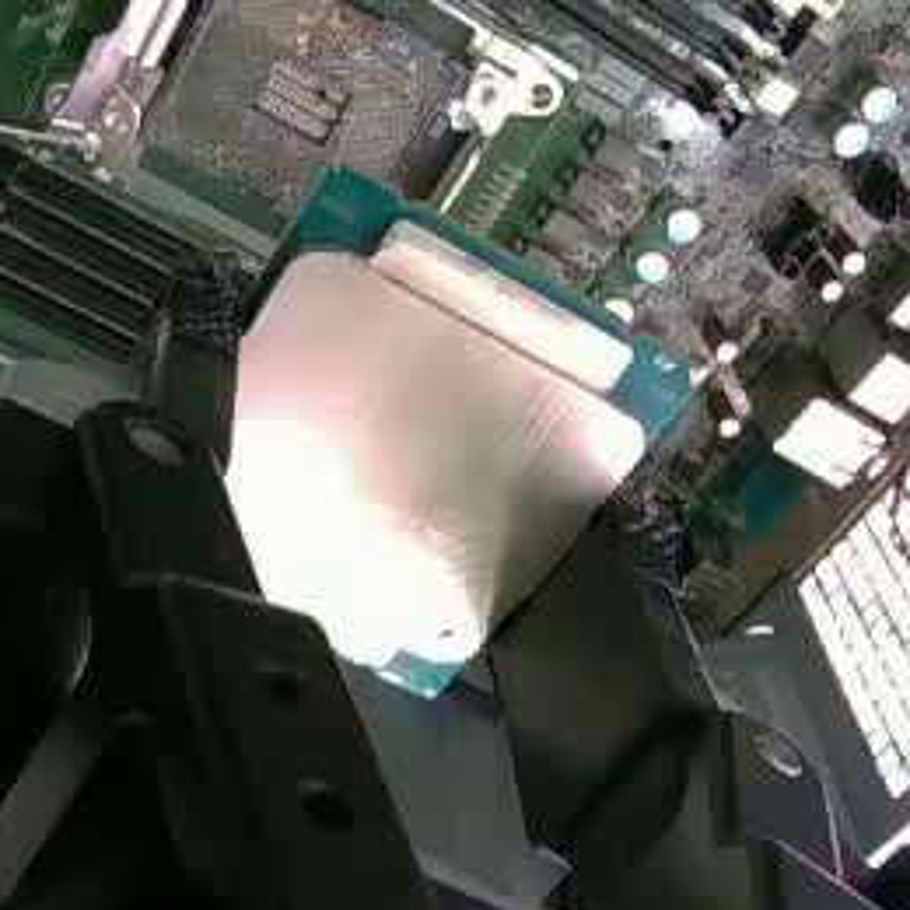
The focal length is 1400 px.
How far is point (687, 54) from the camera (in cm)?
30.8
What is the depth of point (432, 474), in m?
0.147
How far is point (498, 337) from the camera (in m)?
0.142
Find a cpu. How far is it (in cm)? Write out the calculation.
Position in the image: (418, 474)
Endpoints: (241, 340), (572, 544)
Span in pixels = sqrt((572 - 241)^2 + (544 - 340)^2) = 389 px
True span: about 4.2 cm
Distance from the camera = focal length * true span / span in pixels = 1400 * 4.2 / 389 = 15.1 cm
